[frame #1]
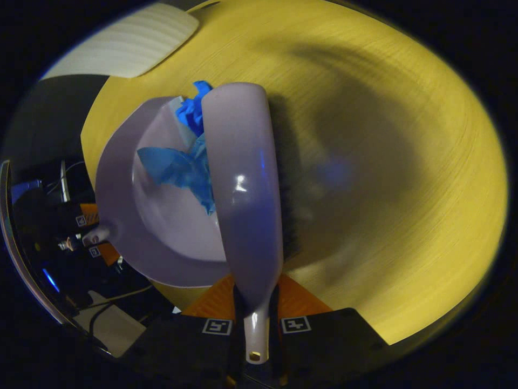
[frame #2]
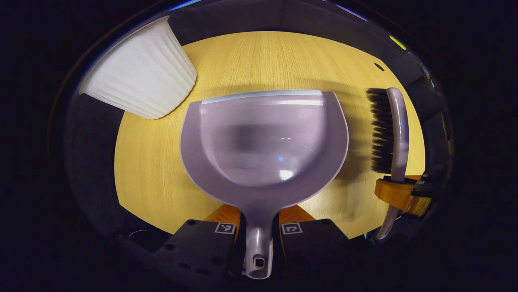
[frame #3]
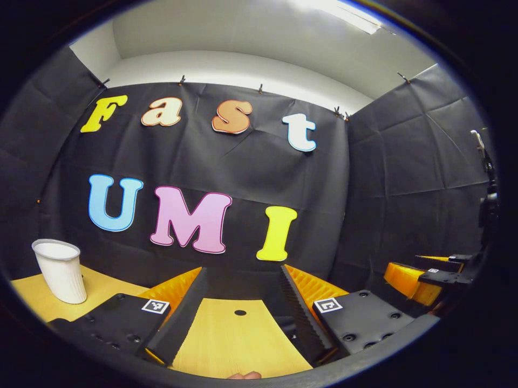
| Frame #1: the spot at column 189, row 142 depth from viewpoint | 0.147 metres |
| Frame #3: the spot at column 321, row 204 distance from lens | 0.858 metres |
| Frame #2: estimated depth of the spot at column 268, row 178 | 0.125 metres |
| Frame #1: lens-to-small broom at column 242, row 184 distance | 0.082 metres |
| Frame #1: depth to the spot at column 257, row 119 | 0.078 metres |
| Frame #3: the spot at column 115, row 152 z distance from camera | 0.573 metres |
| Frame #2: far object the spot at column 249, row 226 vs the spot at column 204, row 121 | The spot at column 204, row 121 |
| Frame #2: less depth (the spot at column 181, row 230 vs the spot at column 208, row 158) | The spot at column 181, row 230 |
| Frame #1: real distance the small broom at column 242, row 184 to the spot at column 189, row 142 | 0.100 metres |
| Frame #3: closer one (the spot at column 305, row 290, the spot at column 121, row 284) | The spot at column 305, row 290 |
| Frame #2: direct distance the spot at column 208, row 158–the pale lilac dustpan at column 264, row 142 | 0.062 metres |
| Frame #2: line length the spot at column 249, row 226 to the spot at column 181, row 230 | 0.058 metres |
